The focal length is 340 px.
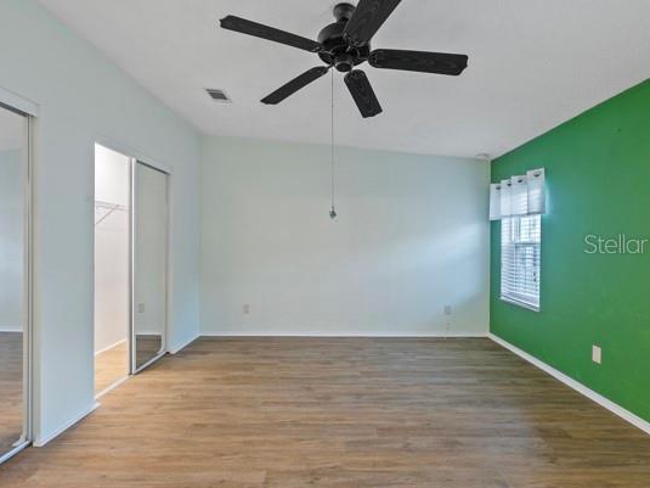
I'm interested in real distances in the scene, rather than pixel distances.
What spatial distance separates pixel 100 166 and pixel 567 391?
534 centimetres

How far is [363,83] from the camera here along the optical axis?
1978 mm

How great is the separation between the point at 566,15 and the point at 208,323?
4654 mm

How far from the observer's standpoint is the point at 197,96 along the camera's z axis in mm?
3302

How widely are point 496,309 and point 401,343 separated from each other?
4.53 ft

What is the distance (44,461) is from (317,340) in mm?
2855

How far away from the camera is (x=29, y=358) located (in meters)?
2.15

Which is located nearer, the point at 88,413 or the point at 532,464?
the point at 532,464

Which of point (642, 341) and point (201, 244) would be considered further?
point (201, 244)

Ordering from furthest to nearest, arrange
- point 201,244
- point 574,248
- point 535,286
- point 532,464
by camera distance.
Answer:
point 201,244
point 535,286
point 574,248
point 532,464

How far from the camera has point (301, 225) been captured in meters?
4.64

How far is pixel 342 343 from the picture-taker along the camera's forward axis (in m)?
4.27

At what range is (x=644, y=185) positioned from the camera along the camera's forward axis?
2.36m

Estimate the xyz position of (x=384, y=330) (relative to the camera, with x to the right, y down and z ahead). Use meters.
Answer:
(0.82, 1.19, 4.63)

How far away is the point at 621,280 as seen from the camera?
2.54 meters

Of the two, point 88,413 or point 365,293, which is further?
point 365,293

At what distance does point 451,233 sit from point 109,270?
4.30m

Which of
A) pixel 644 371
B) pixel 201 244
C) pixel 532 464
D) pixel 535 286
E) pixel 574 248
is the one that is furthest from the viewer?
pixel 201 244

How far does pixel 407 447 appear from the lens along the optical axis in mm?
2148

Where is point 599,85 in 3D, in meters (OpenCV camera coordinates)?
(2.03, -1.16, 2.44)

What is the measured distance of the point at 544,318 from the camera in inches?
136

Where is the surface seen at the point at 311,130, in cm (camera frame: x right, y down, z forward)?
(-16, -135, 405)

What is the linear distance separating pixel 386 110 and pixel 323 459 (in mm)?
2894
